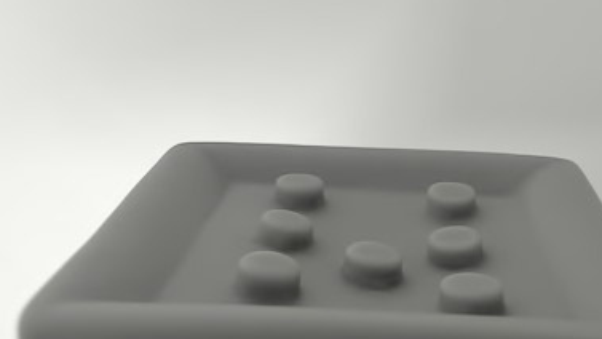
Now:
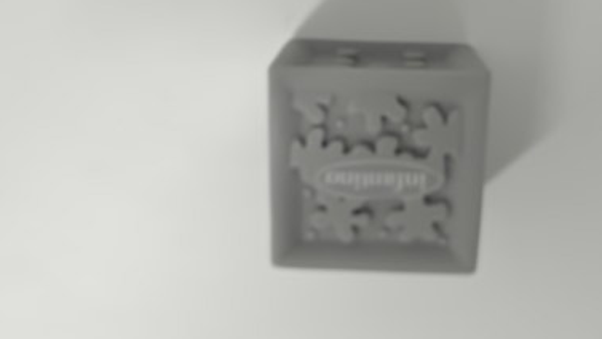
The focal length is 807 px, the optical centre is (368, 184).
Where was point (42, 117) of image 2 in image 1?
[17, 46]
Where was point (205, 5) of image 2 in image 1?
out of view
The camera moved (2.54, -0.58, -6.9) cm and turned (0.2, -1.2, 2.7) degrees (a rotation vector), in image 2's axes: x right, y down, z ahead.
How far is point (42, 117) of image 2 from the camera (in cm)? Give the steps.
Match in image 1: (17, 46)
Lens distortion: small
Corrected for the turn = (17, 46) rotated by (-0.2, 1.2, -2.7) degrees = (31, 66)
Parallax in y = 66 - 117 = -51 px
Pixels from centre = 66 - 184 = -118 px
Depth = (focal length * move down - pixels from centre * move ahead) / parallax = (807 * (-0.58) - (-118) * (-6.9)) / (-51) = (-468.06 - 814.2) / (-51) = -1282.26 / (-51) = 25.1 cm
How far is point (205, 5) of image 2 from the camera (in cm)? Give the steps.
Match in image 1: out of view, so can't triangulate
Depth by eye ≈ 24.3 cm
